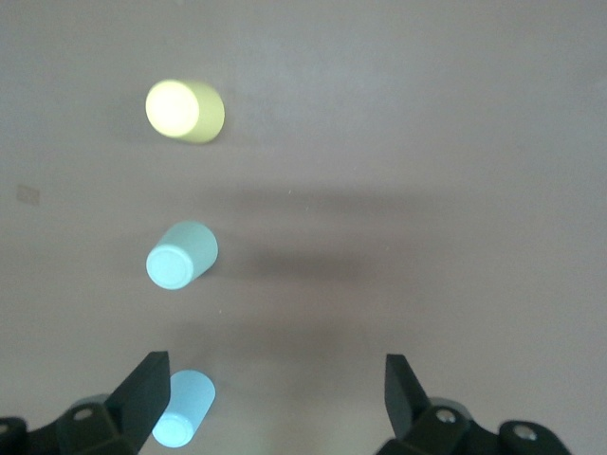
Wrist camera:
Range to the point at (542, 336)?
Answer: The point at (542, 336) sits about 54.1 cm away.
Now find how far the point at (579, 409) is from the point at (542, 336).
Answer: They're about 14.8 cm apart.
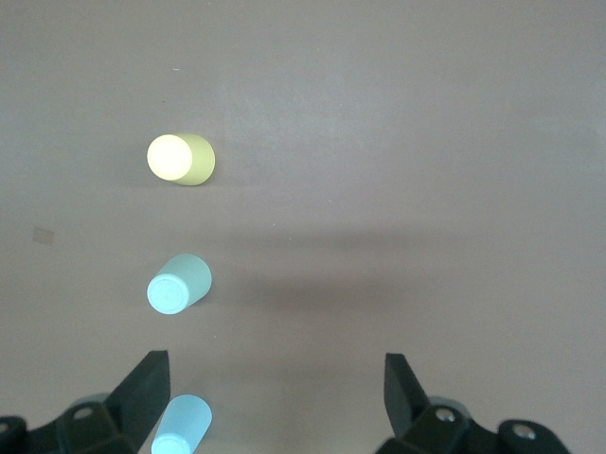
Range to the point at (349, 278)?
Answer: The point at (349, 278) sits about 56.5 cm away.
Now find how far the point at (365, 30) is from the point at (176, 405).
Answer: They're about 63.3 cm apart.
